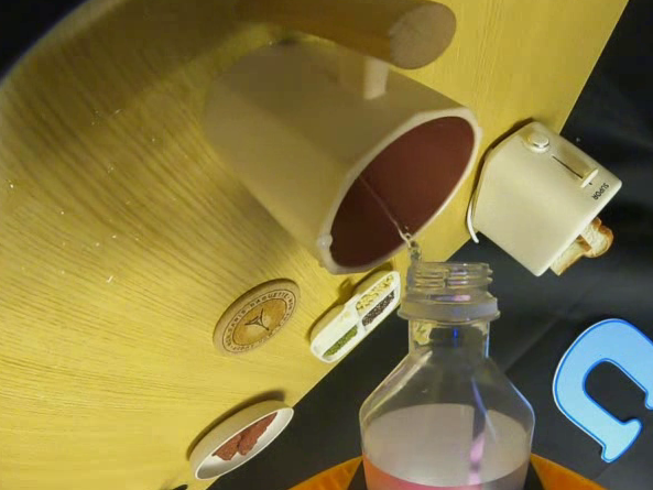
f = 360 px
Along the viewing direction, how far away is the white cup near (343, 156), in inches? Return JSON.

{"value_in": 3.4}

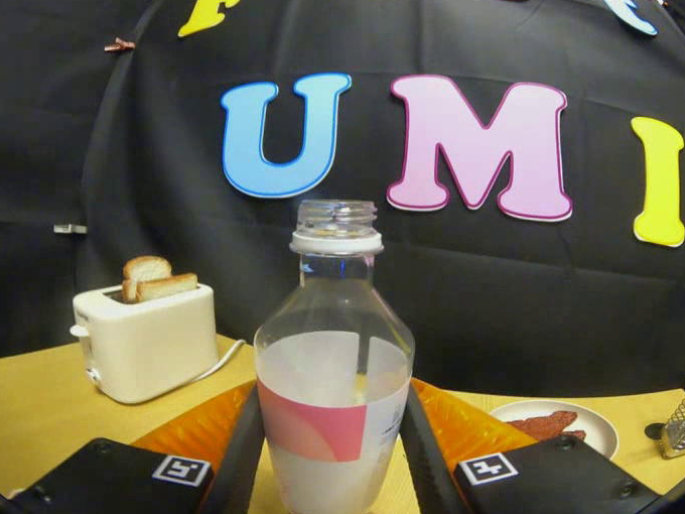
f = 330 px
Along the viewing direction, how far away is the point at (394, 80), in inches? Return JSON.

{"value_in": 20.7}

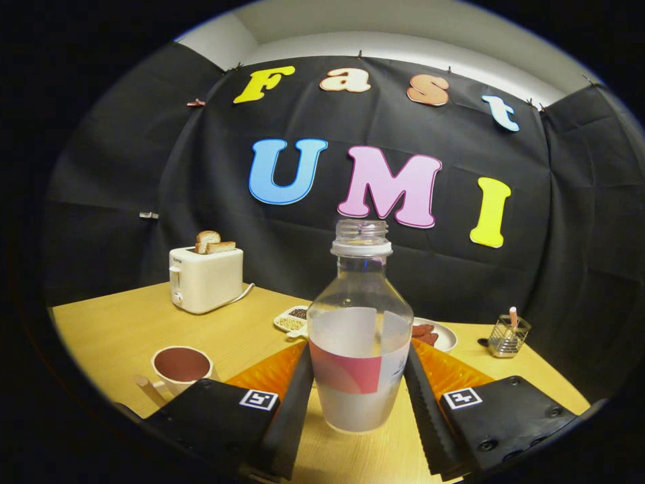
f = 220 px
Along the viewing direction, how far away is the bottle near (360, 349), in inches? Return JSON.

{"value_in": 3.6}

